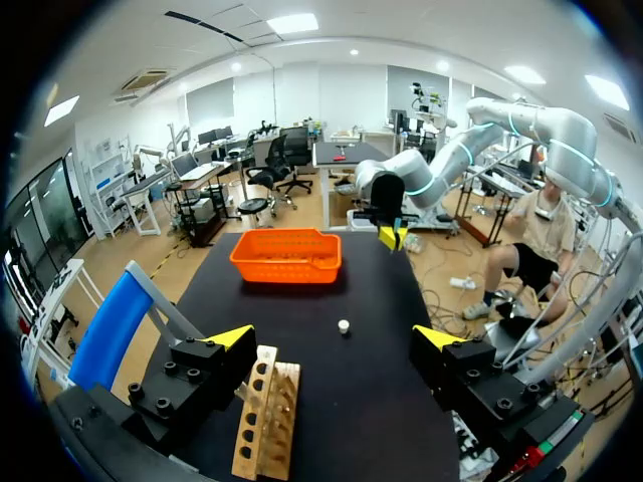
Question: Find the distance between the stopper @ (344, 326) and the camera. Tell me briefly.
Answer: About 0.44 meters from the camera.

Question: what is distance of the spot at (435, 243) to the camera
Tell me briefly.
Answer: Roughly 2.01 meters.

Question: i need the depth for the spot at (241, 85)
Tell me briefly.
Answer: It's roughly 3.66 meters from the lens.

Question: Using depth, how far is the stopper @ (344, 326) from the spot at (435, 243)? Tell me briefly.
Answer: Looks like 1.89 meters.

